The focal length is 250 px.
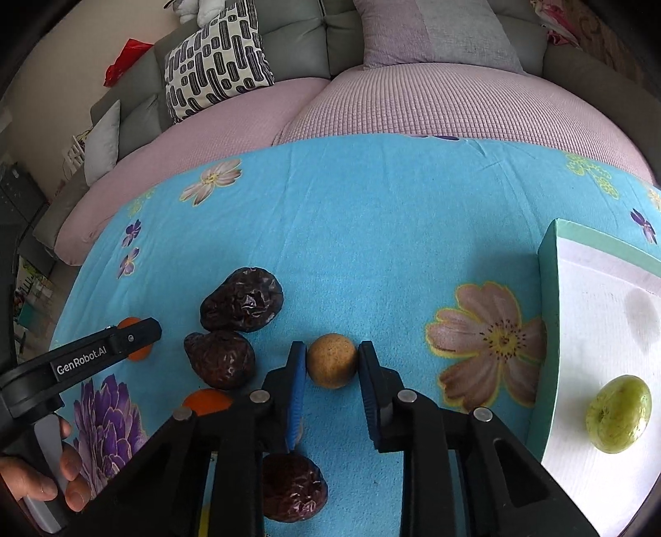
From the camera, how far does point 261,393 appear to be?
7.9 centimetres

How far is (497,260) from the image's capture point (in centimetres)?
13.0

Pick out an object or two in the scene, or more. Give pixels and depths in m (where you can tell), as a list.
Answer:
- round tan longan [331,360]: 0.110 m
- green fruit [617,413]

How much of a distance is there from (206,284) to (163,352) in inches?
2.48

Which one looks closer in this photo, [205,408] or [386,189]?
[205,408]

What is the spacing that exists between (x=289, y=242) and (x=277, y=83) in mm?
703

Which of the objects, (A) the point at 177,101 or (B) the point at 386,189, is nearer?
(B) the point at 386,189

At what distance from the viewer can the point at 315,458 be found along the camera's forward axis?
10.0cm

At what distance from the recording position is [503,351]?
0.341ft

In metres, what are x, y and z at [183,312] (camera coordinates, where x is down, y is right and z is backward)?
(0.022, -0.110, -0.169)

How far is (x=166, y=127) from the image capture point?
0.80 m

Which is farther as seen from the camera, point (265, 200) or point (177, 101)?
point (177, 101)

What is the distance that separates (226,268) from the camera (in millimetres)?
179

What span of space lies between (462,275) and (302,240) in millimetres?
107

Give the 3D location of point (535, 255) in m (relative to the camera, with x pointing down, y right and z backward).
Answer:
(-0.019, 0.133, -0.123)

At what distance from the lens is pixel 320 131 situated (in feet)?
1.01

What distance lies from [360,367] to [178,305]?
14.9 centimetres

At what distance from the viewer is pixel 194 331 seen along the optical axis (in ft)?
0.52
